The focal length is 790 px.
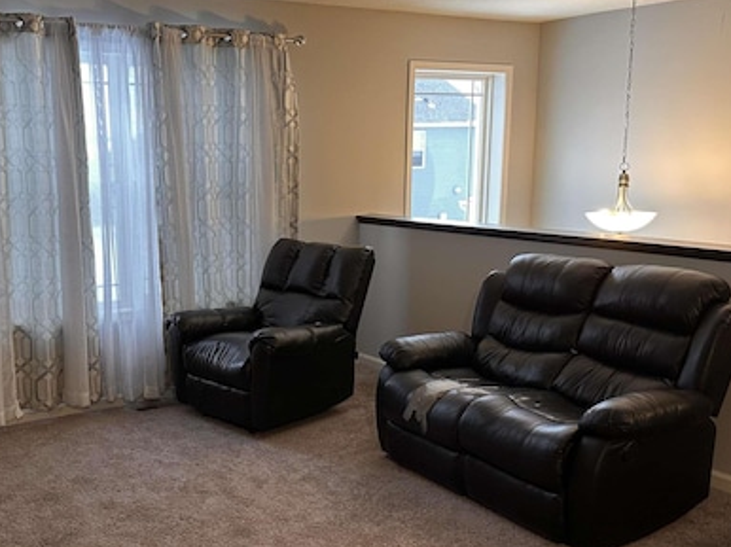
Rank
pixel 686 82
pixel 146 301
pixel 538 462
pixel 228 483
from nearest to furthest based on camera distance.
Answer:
1. pixel 538 462
2. pixel 228 483
3. pixel 146 301
4. pixel 686 82

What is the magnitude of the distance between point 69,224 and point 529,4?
132 inches

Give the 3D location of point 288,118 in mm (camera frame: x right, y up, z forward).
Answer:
(-498, 988, 5095)

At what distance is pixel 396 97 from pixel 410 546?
141 inches

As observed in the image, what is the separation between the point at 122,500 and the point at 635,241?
2684 mm

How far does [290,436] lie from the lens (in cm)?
420

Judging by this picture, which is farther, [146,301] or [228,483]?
[146,301]

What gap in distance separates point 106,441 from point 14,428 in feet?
1.95

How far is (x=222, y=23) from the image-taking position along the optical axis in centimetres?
491

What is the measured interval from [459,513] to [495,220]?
3.47 metres

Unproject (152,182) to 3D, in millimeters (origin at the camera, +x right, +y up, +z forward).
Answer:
(-1245, 530, 4549)

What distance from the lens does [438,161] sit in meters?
6.30

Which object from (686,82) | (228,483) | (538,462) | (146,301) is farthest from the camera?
(686,82)

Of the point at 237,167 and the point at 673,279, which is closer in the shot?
the point at 673,279

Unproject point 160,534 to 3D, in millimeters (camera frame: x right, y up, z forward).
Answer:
(-813, -1036, 3034)

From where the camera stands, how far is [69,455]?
383cm

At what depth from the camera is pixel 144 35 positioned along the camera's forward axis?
14.7 feet

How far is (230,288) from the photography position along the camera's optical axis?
498cm

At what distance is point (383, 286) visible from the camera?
5520 mm

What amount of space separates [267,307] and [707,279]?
7.96 ft

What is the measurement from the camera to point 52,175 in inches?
165

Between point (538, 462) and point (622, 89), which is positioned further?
point (622, 89)

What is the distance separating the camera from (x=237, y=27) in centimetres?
497
